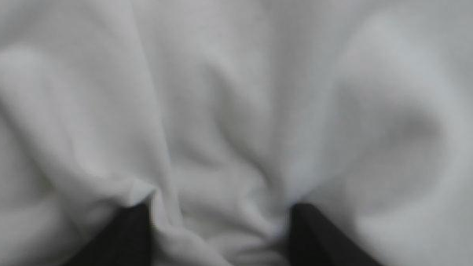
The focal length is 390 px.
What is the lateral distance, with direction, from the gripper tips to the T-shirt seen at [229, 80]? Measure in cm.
right: 0.2
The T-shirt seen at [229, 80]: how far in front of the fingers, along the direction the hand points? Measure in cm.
1.0
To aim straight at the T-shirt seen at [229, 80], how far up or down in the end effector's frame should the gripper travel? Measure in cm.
up: 4.6
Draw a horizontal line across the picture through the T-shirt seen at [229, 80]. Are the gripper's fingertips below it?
yes
